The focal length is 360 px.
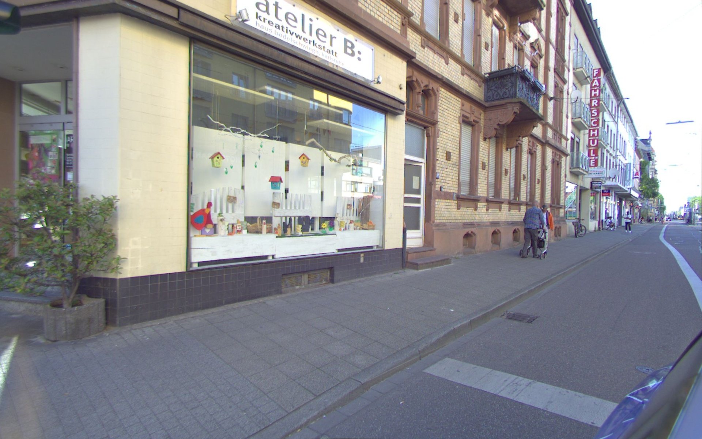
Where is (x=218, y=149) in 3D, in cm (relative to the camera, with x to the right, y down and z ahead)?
(-192, -96, 546)

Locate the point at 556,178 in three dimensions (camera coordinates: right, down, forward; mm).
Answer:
(10800, -1833, 18636)

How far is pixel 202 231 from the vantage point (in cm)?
484

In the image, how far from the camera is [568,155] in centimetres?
2028

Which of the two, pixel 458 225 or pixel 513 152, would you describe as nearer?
pixel 458 225

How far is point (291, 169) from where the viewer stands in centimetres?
647

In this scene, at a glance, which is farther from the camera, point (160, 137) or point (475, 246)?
point (475, 246)

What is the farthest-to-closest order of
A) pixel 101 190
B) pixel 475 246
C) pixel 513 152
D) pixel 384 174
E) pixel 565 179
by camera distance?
1. pixel 565 179
2. pixel 513 152
3. pixel 475 246
4. pixel 384 174
5. pixel 101 190

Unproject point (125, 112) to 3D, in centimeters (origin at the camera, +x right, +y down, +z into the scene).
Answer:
(-237, -106, 390)

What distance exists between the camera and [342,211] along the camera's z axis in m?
7.44

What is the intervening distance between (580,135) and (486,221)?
16.4m

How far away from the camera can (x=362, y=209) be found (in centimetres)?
746

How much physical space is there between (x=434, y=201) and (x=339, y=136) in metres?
2.91

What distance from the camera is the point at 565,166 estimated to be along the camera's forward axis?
1982cm

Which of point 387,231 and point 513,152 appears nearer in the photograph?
point 387,231

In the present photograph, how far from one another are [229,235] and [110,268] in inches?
55.4

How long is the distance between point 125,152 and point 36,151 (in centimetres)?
332

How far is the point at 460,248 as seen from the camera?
10302 millimetres

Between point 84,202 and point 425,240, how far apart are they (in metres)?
7.45

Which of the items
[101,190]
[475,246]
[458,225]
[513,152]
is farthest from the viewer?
[513,152]

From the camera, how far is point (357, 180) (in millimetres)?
8160

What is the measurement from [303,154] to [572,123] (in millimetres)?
21247

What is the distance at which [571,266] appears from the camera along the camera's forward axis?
10.1 m
